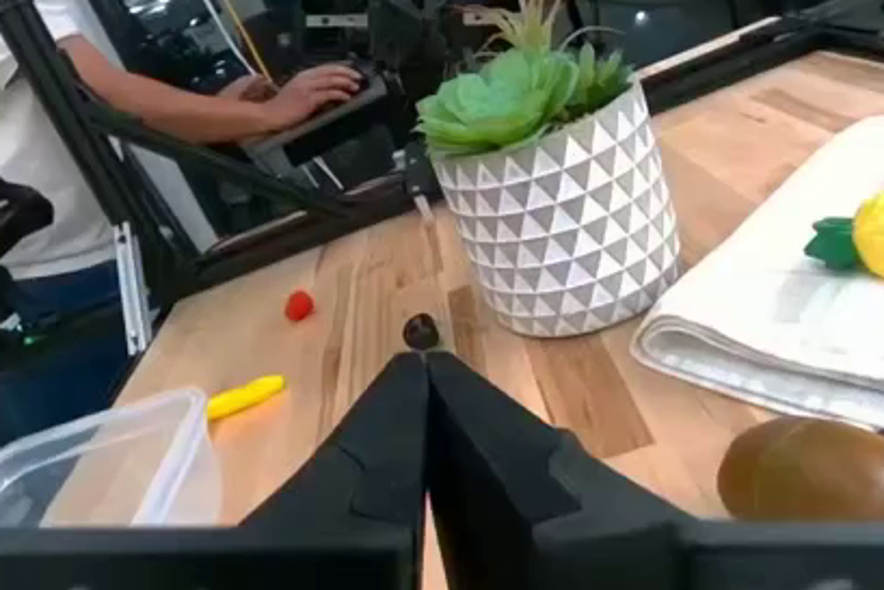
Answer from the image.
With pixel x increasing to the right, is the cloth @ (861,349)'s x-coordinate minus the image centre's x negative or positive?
positive

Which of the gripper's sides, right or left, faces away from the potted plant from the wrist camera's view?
left

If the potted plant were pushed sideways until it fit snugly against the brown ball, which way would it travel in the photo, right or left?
right

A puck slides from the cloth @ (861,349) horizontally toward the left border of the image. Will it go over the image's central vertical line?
yes

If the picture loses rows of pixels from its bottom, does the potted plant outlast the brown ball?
yes

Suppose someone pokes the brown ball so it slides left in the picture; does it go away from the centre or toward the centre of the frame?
toward the centre

